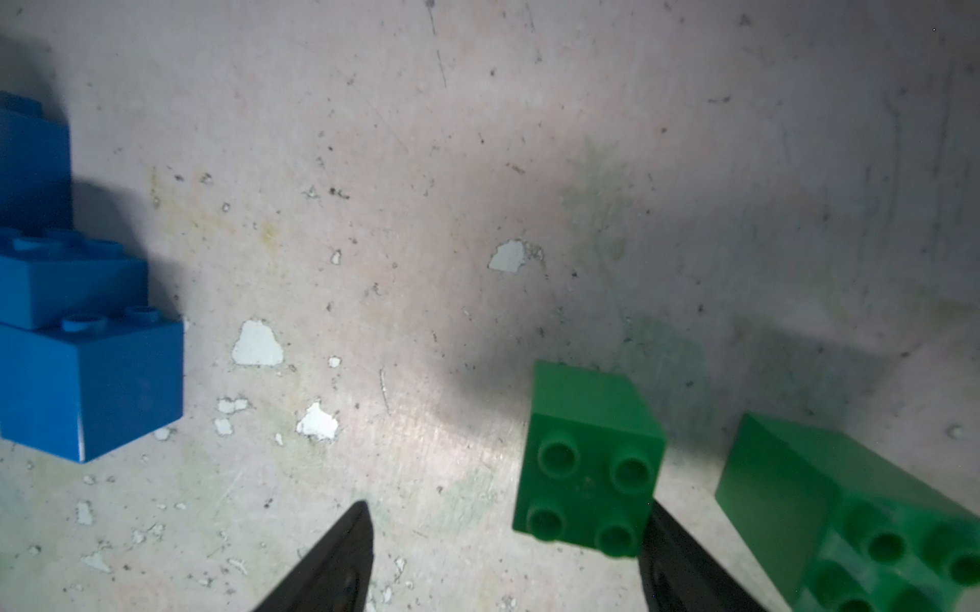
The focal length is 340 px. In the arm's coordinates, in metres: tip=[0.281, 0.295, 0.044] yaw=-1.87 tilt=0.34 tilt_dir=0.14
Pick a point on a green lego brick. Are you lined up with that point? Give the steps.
Green lego brick: at (597, 442)
Where the gripper would land: (509, 450)
Gap right in the picture ≈ 0.024 m
Gap up in the picture ≈ 0.027 m
Picture right, in the arm's axes = (cos(yaw), sin(yaw)) = (cos(-1.87), sin(-1.87)) = (-0.295, -0.956)
Picture up, in the arm's axes = (-sin(yaw), cos(yaw)) = (0.956, -0.295)
Move = gap right × picture right + gap up × picture up = 0.024 × (-0.295, -0.956) + 0.027 × (0.956, -0.295) = (0.019, -0.031) m
Goal = tip + move = (0.281, 0.295) + (0.019, -0.031) = (0.300, 0.264) m
Length of the move = √(0.019² + (-0.031)²) = 0.036 m
Lined up (within 0.02 m)? 0.036 ≥ 0.02, so no
